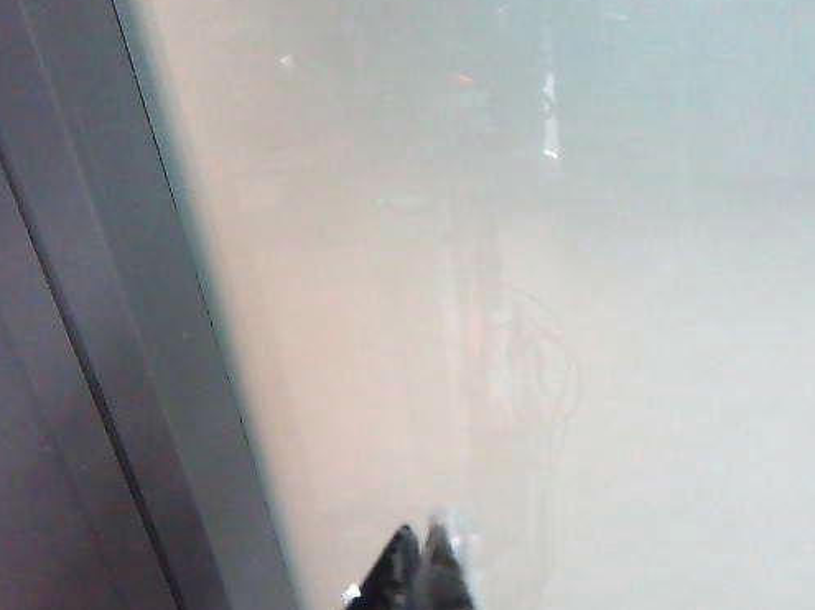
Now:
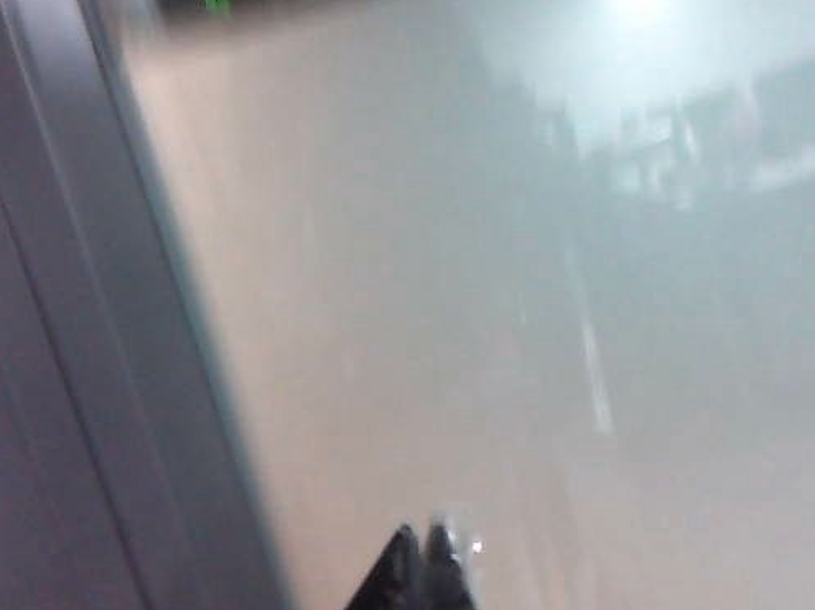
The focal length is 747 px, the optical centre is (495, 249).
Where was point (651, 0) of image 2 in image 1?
out of view
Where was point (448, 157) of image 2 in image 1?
out of view
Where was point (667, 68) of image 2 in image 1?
out of view
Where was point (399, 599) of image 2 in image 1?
on the gripper
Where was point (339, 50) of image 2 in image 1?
out of view
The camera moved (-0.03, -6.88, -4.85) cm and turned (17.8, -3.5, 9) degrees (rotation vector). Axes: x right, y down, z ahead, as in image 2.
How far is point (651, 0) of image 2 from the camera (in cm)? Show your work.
Same point in image 1: out of view, so can't triangulate
Estimated depth ≈ 42.9 cm
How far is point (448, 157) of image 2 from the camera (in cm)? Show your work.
Same point in image 1: out of view, so can't triangulate
Estimated depth ≈ 42.9 cm
